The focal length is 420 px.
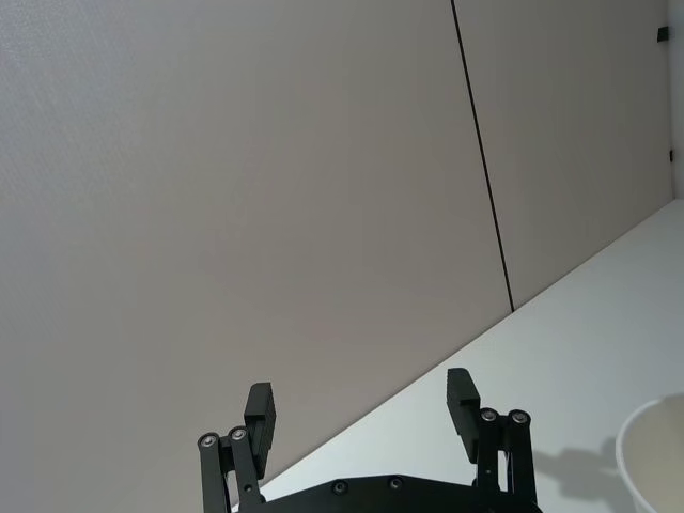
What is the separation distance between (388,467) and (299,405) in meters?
0.092

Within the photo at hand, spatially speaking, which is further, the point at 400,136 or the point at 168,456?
the point at 400,136

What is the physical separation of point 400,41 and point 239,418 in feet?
1.190

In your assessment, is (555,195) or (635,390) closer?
(635,390)

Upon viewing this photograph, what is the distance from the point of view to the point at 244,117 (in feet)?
1.059

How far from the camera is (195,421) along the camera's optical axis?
33.1 centimetres

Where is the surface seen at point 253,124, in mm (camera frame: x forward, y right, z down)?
(328, -70, -98)

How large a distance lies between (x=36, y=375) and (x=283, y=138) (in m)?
0.241

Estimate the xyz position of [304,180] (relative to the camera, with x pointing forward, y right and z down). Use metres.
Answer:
(0.355, -0.033, -0.059)

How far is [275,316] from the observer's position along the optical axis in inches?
14.02

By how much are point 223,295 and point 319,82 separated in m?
0.191

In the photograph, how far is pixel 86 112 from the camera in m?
0.270

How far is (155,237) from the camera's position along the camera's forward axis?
301mm

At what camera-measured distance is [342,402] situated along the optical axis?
0.400 m

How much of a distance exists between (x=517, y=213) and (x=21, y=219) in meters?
0.469

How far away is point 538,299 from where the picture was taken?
51.9cm

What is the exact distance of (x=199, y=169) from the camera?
1.019ft

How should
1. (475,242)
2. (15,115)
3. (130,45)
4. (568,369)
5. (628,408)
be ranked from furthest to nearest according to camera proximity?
1. (475,242)
2. (568,369)
3. (628,408)
4. (130,45)
5. (15,115)

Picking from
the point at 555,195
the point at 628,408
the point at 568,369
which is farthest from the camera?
the point at 555,195

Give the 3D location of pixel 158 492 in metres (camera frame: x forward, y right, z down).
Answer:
(0.322, -0.143, 0.187)

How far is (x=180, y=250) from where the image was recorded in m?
0.311

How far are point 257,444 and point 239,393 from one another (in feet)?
0.678

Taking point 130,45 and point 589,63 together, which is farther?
point 589,63
